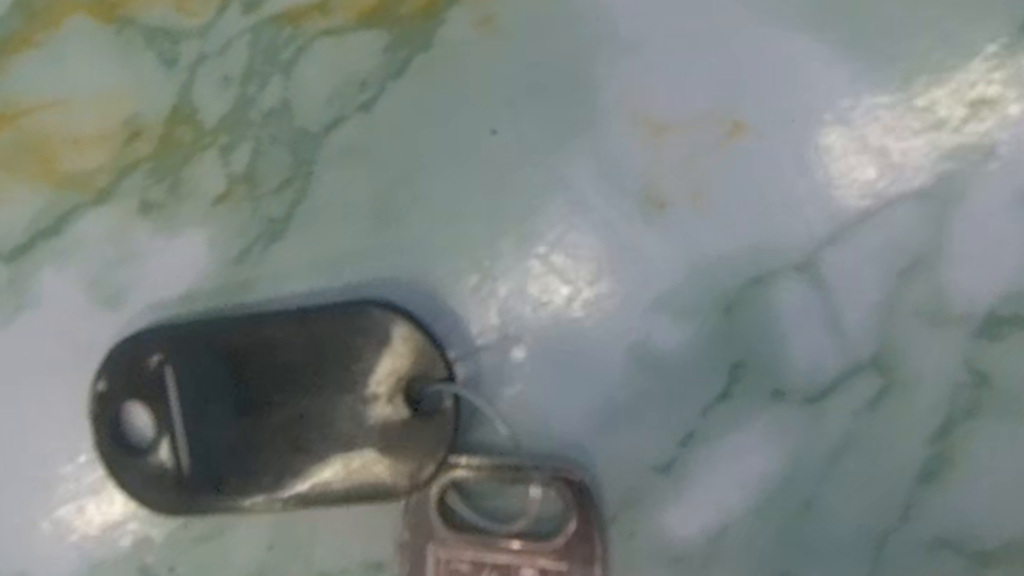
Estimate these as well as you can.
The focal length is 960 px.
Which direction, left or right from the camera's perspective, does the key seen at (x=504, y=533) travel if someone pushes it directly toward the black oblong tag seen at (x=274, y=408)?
left
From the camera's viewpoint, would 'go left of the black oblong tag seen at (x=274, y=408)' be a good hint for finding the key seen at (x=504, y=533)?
no
